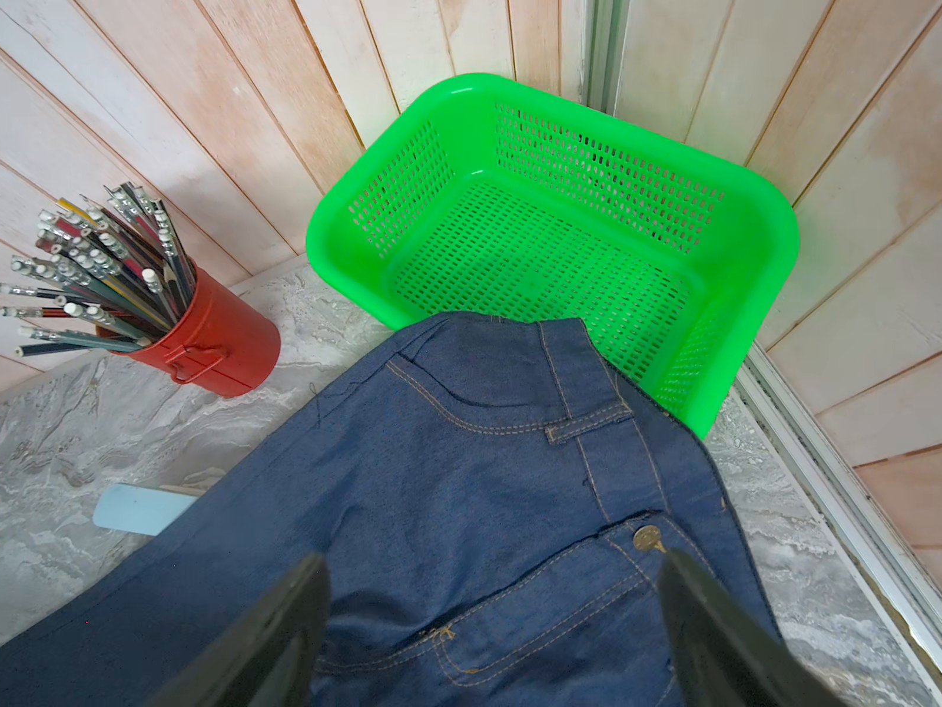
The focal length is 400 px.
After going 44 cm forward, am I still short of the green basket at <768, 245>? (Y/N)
N
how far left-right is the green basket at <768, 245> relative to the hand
Lining my fingers up with the green basket at <768, 245> takes a sideways move of 20.7 cm to the right.
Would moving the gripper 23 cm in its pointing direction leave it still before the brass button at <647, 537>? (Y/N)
N
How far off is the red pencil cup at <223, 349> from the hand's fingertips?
The straight-line distance between the gripper tips and the red pencil cup at <223, 349> is 38.3 cm.
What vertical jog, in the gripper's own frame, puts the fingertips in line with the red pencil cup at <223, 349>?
The TCP, moving up or down in the gripper's own frame to center on the red pencil cup at <223, 349>, needs to go 7.8 cm down.
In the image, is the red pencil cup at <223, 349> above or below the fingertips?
The red pencil cup at <223, 349> appears above the fingertips in the image.
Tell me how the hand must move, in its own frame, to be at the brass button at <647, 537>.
The fingertips will meet the brass button at <647, 537> after a gripper-frame move of 9.8 cm to the right, 13.5 cm down and 12.2 cm forward.
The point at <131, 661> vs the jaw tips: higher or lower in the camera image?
The point at <131, 661> is lower in the camera image.
